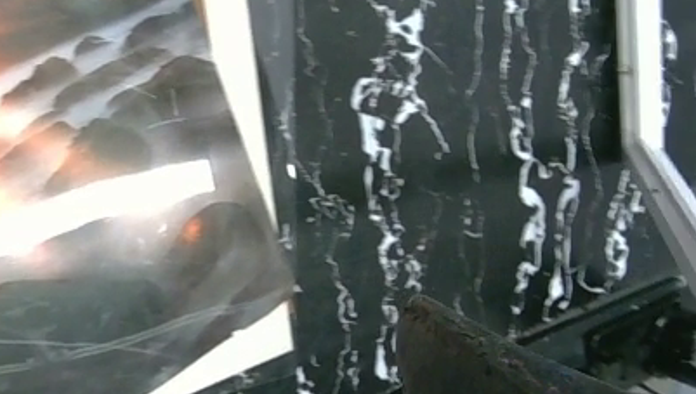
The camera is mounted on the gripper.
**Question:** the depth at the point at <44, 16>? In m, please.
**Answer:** 0.327

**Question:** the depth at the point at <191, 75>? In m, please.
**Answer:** 0.383

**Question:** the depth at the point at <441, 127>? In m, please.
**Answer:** 0.512

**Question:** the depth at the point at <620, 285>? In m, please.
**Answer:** 0.683

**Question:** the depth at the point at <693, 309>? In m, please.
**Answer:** 0.717

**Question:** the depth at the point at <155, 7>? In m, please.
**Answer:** 0.362

